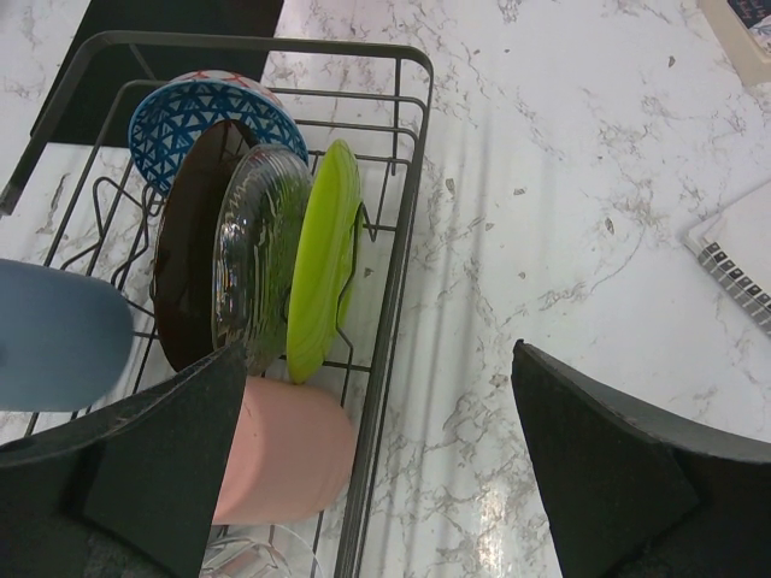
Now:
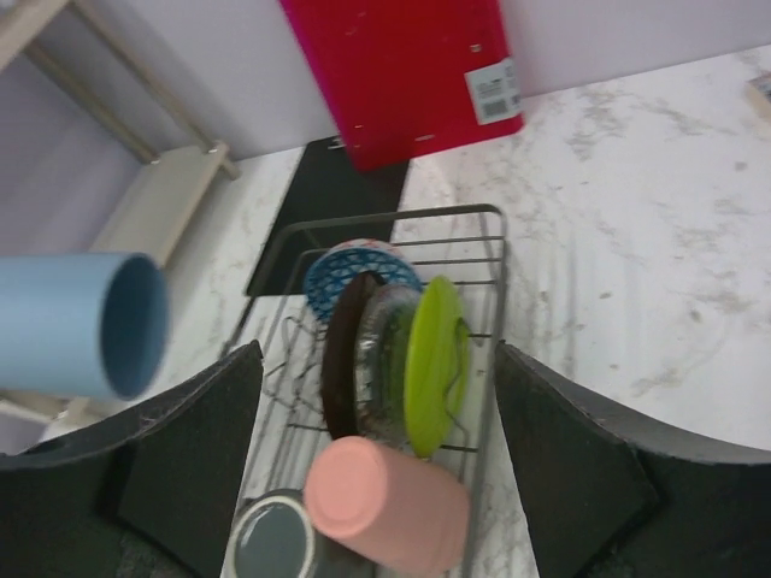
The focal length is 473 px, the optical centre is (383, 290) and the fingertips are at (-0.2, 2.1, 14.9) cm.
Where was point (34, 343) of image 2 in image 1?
out of view
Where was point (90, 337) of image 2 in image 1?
out of view
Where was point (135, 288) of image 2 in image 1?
out of view
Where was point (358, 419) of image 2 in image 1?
[214, 336]
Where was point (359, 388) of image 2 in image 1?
[219, 293]
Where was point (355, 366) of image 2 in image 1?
[215, 261]
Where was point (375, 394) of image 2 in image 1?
[242, 303]
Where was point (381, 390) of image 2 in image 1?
[251, 298]
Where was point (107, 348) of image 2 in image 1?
out of view
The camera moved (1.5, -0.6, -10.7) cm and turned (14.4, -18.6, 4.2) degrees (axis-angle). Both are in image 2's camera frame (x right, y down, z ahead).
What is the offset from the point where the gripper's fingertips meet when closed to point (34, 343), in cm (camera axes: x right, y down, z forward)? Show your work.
In image 1: out of view, so can't triangulate
Depth: about 20.8 cm
Right of the camera: about -15.6 cm
Down from the camera: about 2.4 cm
Offset = (right, down, depth) - fingertips = (-15.6, 2.4, 20.8) - (-0.2, 2.1, 14.9) = (-15.4, 0.3, 5.9) cm
Would closing now pinch that exact spot? no
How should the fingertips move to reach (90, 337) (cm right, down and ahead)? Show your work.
In image 1: out of view, so can't triangulate
Depth: about 20.7 cm
Right of the camera: about -13.0 cm
Down from the camera: about 2.1 cm
Offset = (right, down, depth) - fingertips = (-13.0, 2.1, 20.7) - (-0.2, 2.1, 14.9) = (-12.8, 0.0, 5.8) cm
Would closing now pinch that exact spot? no
